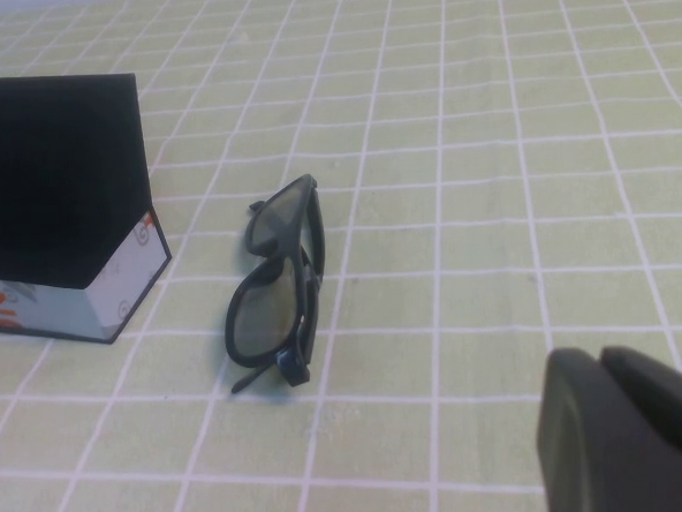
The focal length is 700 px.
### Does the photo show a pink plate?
no

### Please report the distance between the lens and the point at [334, 254]. A rough figure will do.
roughly 38cm

### How much more distant than the point at [502, 487] is the point at [559, 285]? A rough figure will do.
roughly 8cm

